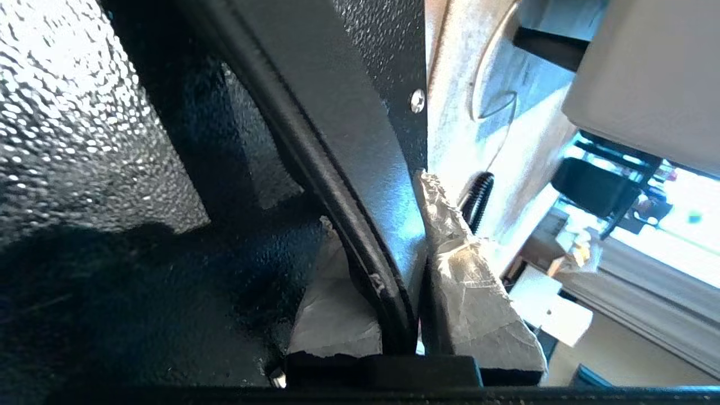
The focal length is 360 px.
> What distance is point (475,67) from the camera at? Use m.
It's roughly 0.604 m from the lens.
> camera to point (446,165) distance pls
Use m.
Somewhere near 0.724 m.
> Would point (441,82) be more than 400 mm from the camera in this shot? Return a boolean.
True
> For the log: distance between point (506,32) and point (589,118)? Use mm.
About 209 mm apart.
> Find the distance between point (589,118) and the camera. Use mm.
607 mm or so.
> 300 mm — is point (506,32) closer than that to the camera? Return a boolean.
False
